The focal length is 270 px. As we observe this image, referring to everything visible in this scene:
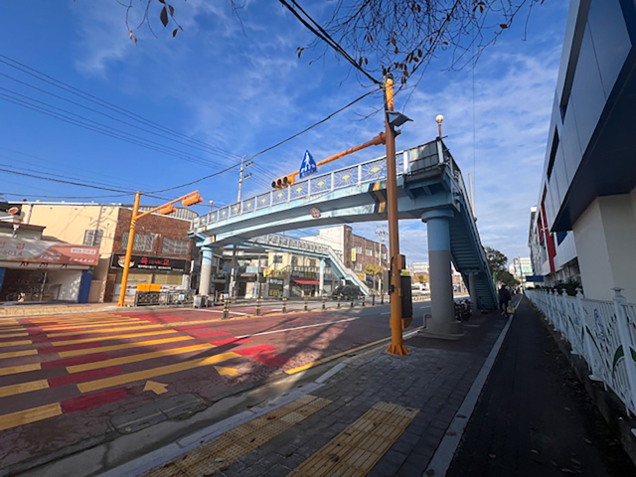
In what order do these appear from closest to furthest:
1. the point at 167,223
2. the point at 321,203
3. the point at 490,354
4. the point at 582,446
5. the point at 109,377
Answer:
the point at 582,446
the point at 109,377
the point at 490,354
the point at 321,203
the point at 167,223

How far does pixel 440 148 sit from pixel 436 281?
4935 mm

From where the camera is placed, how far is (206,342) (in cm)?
854

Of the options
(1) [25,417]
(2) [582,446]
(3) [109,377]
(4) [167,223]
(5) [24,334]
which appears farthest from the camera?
(4) [167,223]

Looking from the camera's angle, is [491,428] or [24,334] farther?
[24,334]

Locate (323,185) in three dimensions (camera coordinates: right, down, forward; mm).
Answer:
(272, -2642, 13562)

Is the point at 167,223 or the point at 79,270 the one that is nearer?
the point at 79,270

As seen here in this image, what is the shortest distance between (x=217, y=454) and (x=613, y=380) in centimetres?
520

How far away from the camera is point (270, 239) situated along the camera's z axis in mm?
30938

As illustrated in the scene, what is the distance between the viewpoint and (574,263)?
18.4 metres

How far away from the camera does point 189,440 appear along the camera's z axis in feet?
10.5

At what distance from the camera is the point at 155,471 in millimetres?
2619

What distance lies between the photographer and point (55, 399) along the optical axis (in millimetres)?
4309

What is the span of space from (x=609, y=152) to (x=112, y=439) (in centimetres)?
849

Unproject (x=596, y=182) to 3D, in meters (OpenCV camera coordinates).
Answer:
(6.21, -1.25, 6.08)

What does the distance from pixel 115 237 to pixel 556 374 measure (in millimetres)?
28975

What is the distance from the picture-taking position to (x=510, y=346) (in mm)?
9133

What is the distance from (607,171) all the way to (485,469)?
612 centimetres

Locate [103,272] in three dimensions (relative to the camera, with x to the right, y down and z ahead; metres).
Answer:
(-18.09, 2.90, 23.05)

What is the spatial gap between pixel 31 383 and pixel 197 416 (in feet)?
11.7

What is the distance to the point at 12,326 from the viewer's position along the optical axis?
1068 cm

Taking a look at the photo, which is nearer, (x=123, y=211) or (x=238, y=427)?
(x=238, y=427)

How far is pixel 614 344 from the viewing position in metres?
3.70
